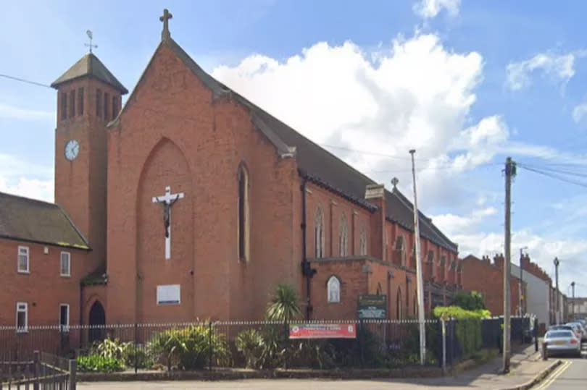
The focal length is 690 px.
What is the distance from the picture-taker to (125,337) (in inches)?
1248

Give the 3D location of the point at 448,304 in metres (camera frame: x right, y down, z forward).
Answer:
(11.86, 8.35, 52.78)

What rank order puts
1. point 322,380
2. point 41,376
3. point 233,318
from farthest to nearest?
point 233,318, point 322,380, point 41,376

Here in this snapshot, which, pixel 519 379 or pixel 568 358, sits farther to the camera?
pixel 568 358

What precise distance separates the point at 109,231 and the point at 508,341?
19.0 metres

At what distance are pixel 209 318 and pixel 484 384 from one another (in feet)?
40.2

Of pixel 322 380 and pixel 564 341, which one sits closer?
pixel 322 380

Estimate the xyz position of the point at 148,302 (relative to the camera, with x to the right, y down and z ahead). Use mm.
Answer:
(-6755, 4986, 32156)

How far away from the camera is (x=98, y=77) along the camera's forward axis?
38031 mm

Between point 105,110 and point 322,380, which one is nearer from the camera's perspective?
point 322,380

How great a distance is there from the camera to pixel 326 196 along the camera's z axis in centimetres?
3569

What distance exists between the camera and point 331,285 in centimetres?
3041

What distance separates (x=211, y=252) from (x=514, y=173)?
13142 millimetres

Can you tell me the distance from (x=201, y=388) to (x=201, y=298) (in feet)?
30.1

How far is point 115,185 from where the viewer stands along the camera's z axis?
33.7 m

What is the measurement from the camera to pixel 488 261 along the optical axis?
78.6m

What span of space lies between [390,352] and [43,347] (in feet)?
52.4

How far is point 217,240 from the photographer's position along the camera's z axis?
30234mm

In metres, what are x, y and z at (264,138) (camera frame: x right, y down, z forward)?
(-1.32, -2.60, 31.86)

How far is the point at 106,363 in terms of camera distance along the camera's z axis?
994 inches

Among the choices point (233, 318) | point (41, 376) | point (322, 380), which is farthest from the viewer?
point (233, 318)

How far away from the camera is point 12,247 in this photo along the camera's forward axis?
104 ft

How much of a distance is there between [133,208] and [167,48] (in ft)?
25.5
